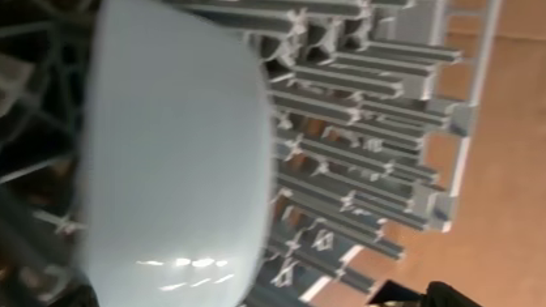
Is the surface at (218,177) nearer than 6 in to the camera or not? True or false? true
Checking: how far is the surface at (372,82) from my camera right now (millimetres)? Looks like 296 mm.
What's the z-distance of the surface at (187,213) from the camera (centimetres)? I'd say 9.9 cm.
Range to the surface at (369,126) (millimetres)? 401 mm, roughly.
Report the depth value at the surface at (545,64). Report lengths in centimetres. It's roughly 47.4 cm from the lens.
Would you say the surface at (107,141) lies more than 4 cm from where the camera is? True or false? true
